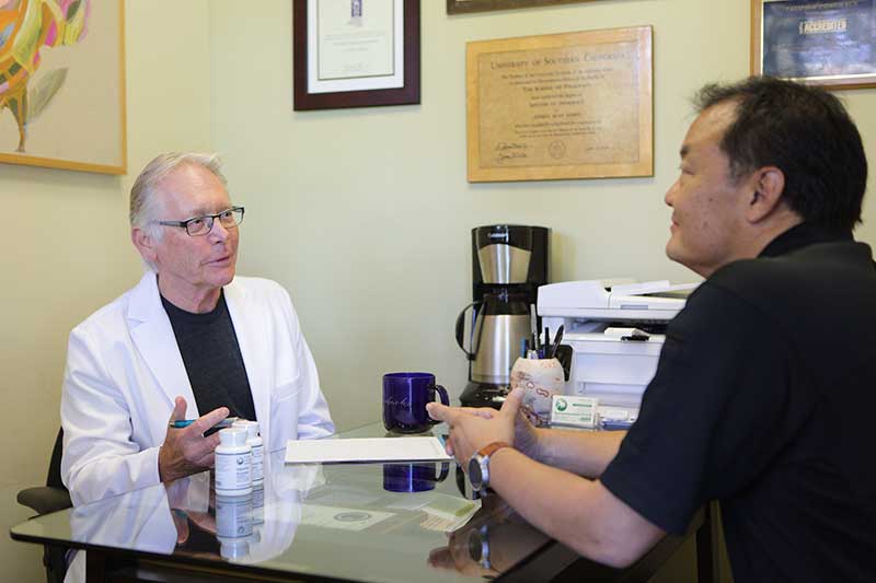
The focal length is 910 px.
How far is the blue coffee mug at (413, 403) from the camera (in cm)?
193.2
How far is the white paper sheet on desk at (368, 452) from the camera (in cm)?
172.7
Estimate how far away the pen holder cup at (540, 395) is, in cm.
191.6
